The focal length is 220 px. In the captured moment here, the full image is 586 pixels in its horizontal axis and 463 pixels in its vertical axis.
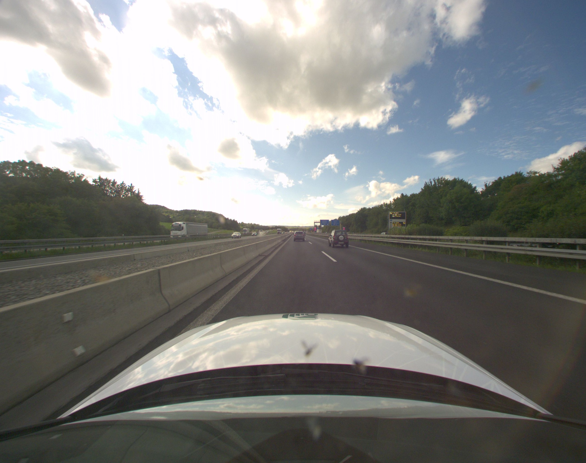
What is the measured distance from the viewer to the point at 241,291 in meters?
5.83

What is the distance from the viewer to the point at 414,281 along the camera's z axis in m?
6.56

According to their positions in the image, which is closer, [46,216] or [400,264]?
[400,264]

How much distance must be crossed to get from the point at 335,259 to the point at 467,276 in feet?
20.4

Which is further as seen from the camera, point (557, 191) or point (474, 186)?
point (474, 186)

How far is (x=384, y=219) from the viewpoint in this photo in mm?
76275

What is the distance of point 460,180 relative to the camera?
162ft

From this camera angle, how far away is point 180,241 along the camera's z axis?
37434mm

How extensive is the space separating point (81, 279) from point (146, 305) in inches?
72.4

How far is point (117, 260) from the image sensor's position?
647 cm

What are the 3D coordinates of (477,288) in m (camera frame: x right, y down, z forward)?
(4.60, 1.47, 5.59)

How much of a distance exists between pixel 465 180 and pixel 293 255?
51.6 metres

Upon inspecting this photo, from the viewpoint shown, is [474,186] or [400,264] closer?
[400,264]

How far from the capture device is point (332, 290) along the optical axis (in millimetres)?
5685

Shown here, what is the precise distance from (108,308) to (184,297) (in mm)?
1955

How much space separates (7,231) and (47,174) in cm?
3455

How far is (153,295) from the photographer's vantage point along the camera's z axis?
4212 mm

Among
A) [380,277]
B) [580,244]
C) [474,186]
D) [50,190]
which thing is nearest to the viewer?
[380,277]

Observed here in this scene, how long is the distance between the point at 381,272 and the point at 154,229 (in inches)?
2552

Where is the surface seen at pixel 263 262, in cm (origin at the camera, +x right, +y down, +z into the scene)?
(-173, 165, 1138)

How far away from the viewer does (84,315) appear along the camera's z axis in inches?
112

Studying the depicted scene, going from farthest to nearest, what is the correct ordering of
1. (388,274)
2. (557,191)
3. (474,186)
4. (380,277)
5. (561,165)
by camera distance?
1. (474,186)
2. (561,165)
3. (557,191)
4. (388,274)
5. (380,277)

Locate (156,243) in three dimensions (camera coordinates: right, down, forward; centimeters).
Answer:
(-2084, 191, 3248)
